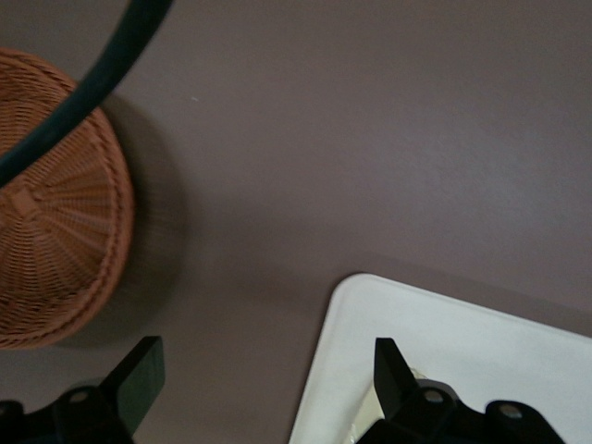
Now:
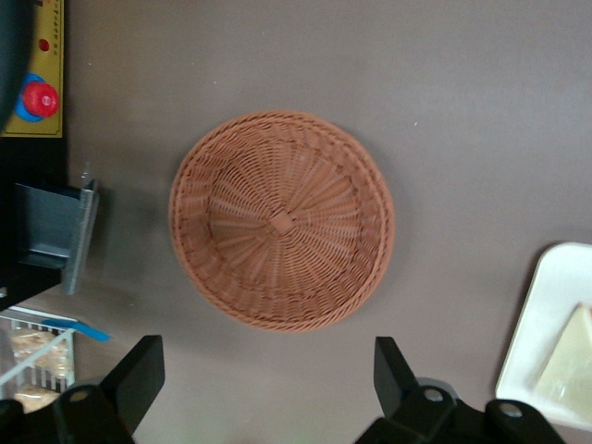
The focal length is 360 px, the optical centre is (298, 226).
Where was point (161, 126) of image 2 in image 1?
out of view
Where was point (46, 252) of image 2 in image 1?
out of view
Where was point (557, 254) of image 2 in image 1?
[356, 289]
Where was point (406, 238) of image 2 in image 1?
[179, 244]
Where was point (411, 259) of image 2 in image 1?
[183, 273]
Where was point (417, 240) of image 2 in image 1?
[192, 248]
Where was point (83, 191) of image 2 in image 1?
out of view
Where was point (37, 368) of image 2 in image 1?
out of view
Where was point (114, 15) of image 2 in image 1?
out of view
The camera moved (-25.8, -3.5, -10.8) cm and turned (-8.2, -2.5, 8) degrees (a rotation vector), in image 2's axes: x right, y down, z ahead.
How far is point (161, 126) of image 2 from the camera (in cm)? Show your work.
Match in image 1: out of view, so can't triangulate
Estimated depth: about 50.4 cm
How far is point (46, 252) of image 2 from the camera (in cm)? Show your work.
Match in image 1: out of view, so can't triangulate
Estimated depth: about 49.9 cm
